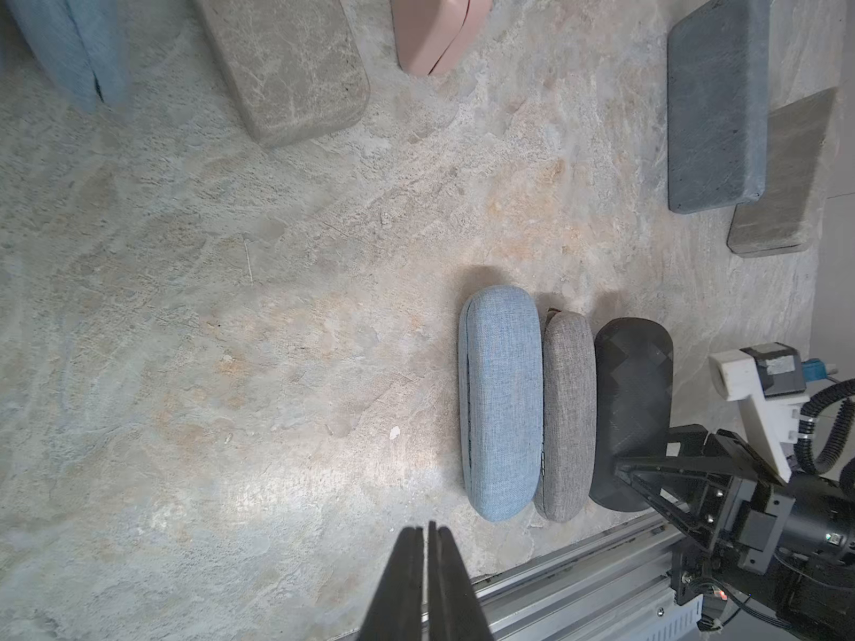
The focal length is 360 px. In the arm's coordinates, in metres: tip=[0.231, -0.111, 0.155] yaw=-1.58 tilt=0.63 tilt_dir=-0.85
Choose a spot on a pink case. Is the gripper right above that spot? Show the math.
Pink case: pixel (436, 28)
Spot straight below the gripper: (318, 410)
Error right in the picture: about 0.054 m
Error up in the picture: about 0.194 m
Picture right, in the arm's axes = (cos(yaw), sin(yaw)) = (cos(-1.58), sin(-1.58)) = (-0.009, -1.000)
Picture up, in the arm's axes = (-sin(yaw), cos(yaw)) = (1.000, -0.009)
Move = error right * picture right + error up * picture up = 0.054 * (-0.009, -1.000) + 0.194 * (1.000, -0.009) = (0.194, -0.056) m
New position = tip + move = (0.231, -0.111) + (0.194, -0.056) = (0.425, -0.167) m
Length of the move = sqrt(0.194^2 + (-0.056)^2) = 0.202 m
Lined up (within 0.02 m)? 0.202 >= 0.02, so no
